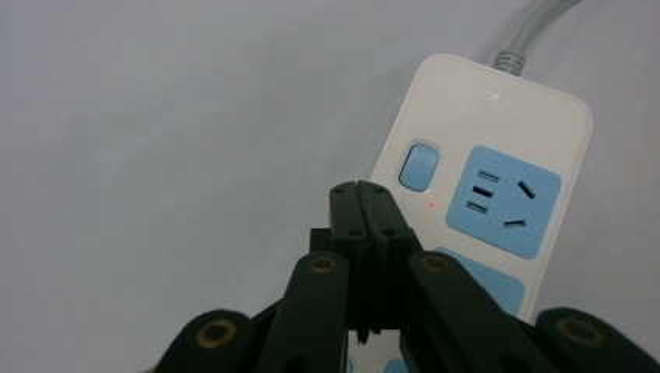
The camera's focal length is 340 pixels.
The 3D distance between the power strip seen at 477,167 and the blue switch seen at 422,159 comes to 20 mm.
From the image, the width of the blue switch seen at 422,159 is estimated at 12 mm.
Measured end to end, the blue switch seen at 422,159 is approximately 18 mm.
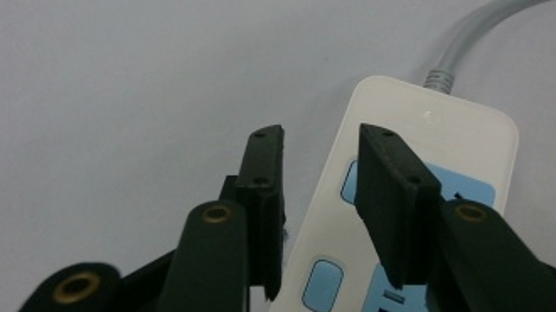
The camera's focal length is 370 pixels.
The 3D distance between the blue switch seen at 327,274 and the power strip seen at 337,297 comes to 9 mm.
